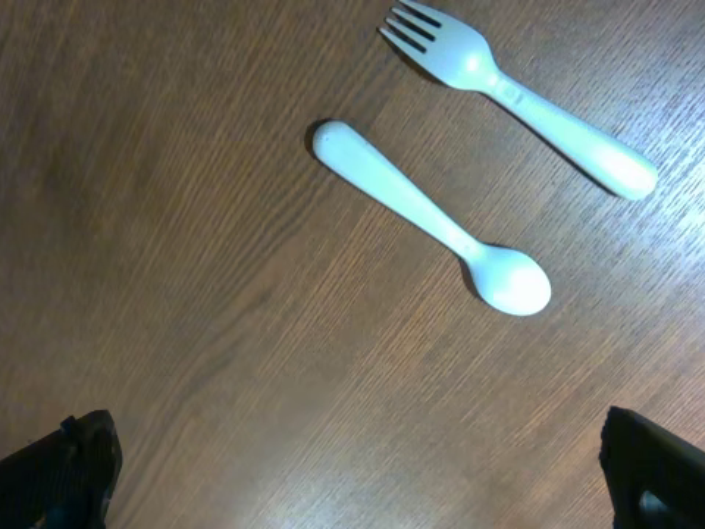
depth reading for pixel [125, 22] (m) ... 0.223
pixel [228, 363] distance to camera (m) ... 0.288
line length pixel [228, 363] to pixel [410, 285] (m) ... 0.119
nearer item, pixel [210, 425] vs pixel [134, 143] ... pixel [134, 143]
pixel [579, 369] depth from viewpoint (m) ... 0.290
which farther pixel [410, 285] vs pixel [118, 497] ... pixel [118, 497]
